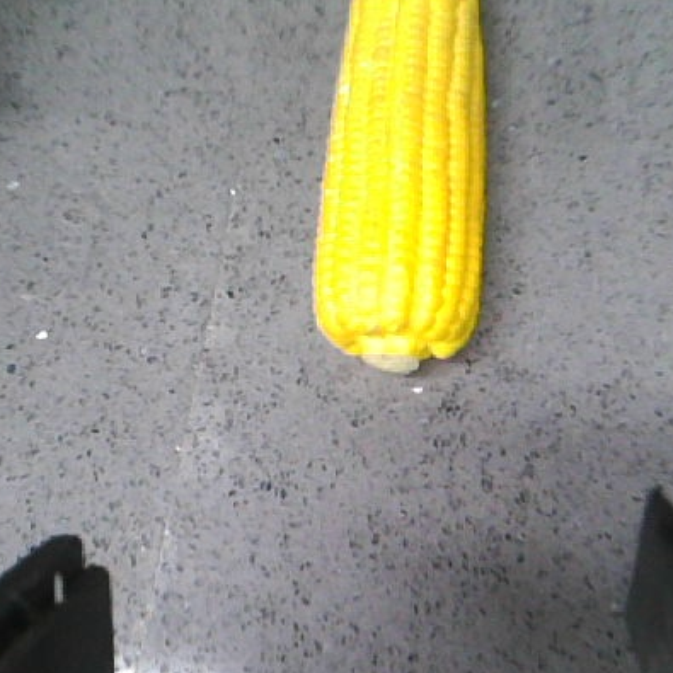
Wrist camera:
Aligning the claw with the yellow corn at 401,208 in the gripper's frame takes 0.4 inches to the right and 1.0 inches up.
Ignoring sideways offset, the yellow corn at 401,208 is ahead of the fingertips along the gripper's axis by 5.7 inches.
